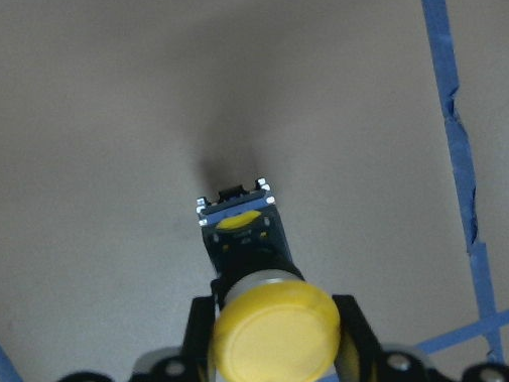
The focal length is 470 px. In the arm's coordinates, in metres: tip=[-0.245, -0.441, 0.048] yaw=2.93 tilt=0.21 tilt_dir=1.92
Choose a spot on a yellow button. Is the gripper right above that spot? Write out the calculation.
Yellow button: at (274, 336)
Where the gripper would land: (272, 324)
Gap right in the image ≈ -0.003 m
Gap up in the image ≈ 0.012 m (measured in the arm's xy plane; from this camera angle, the point appears below the landing spot)
Image right, in the arm's axes = (cos(yaw), sin(yaw)) = (cos(2.93), sin(2.93)) = (-0.978, 0.210)
Image up, in the arm's axes = (-sin(yaw), cos(yaw)) = (-0.210, -0.978)
Move = gap right * image right + gap up * image up = -0.003 * (-0.978, 0.210) + 0.012 * (-0.210, -0.978) = (0.000, -0.012) m
New position = tip + move = (-0.245, -0.441) + (0.000, -0.012) = (-0.245, -0.453) m
Length of the move = sqrt(0.000^2 + (-0.012)^2) = 0.012 m
Lined up (within 0.02 m)? 0.012 < 0.02, so yes
